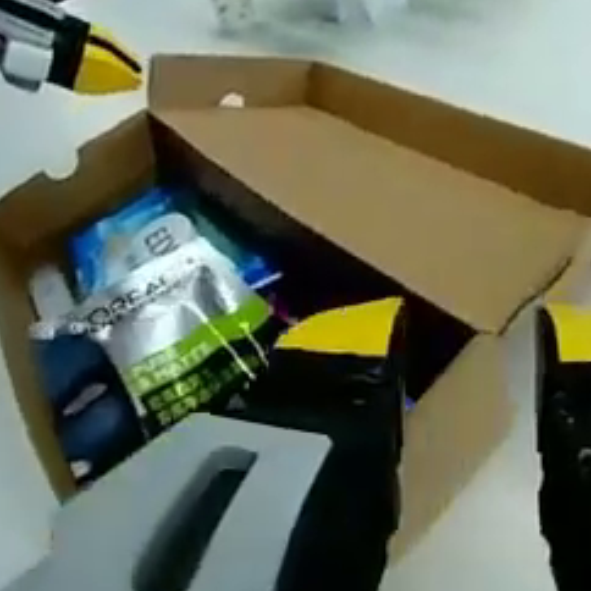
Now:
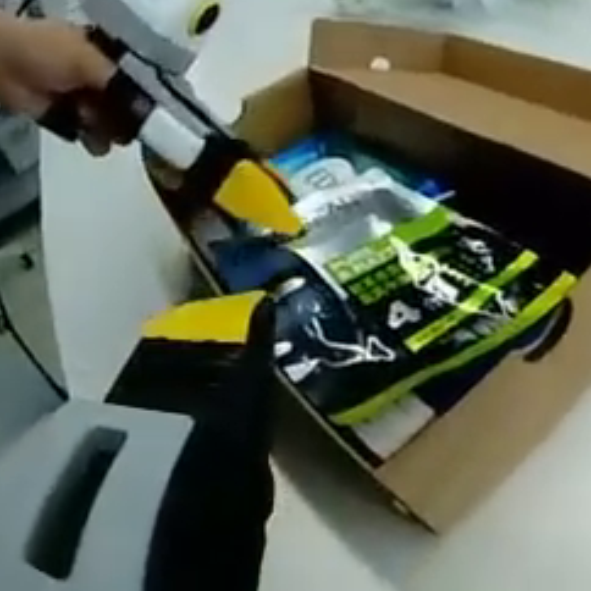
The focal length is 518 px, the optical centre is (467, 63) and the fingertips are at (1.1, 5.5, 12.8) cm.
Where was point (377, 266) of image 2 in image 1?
[178, 374]
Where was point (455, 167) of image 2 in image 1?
[288, 238]
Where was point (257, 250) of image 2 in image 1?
[65, 342]
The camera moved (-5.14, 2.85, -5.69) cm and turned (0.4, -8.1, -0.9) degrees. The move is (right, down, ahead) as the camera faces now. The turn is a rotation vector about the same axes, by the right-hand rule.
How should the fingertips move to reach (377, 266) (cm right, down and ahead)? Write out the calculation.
Same point in image 1: (178, 374)
Lens distortion: too large to triangulate
Depth: about 22.5 cm
Right of the camera: about -4.2 cm
Down from the camera: about 9.4 cm
Offset = (right, down, depth) - fingertips = (-4.2, 9.4, 22.5) - (1.1, 5.5, 12.8) = (-5.3, 3.9, 9.7) cm
Is that point where the fingertips would close? no
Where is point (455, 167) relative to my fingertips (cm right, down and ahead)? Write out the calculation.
Same point in image 1: (288, 238)
Lens distortion: too large to triangulate
Depth: about 29.5 cm
Right of the camera = (x - centre x) * depth / focal length = (455 - 467) * 29.5 / 518 = -0.7 cm
Down from the camera = (y - centre y) * depth / focal length = (167 - 63) * 29.5 / 518 = 5.9 cm
Offset = (right, down, depth) - fingertips = (-0.7, 5.9, 29.5) - (1.1, 5.5, 12.8) = (-1.8, 0.4, 16.7) cm
Is that point where the fingertips would close? no
